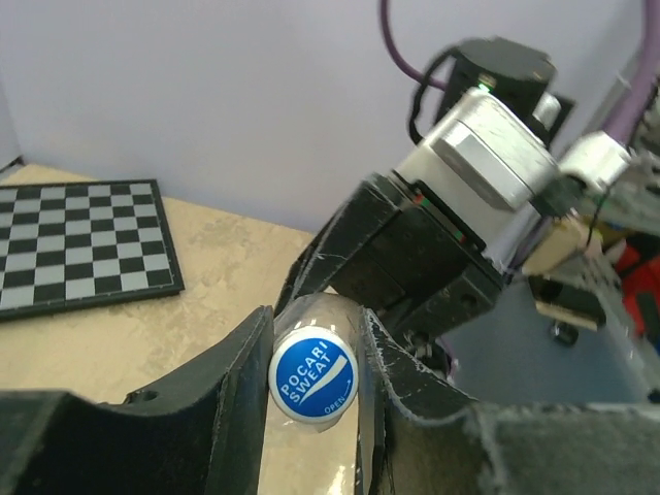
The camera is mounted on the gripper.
Question: Let me know the depth of the spot at <131, 443>.
Answer: 4.6cm.

Question: What is the distance between the camera and the round blue-topped cap located at <312, 374>?
Answer: 12.7cm.

Question: distance camera the spot at <59, 415>
Answer: 3.6cm.

Question: How far away from the viewer does the spot at <48, 293> sit?
Answer: 55.3cm.

Question: The spot at <424, 275> — depth?
Answer: 21.5cm.

Question: Quick one: depth of the spot at <442, 24>?
Answer: 60.1cm.

Question: Less than 30cm from the camera: is that where the spot at <260, 102> is?
Answer: No.

Question: Find the real distance, not the image one, between the spot at <260, 102> and the round blue-topped cap located at <312, 374>.
Answer: 65.9cm.

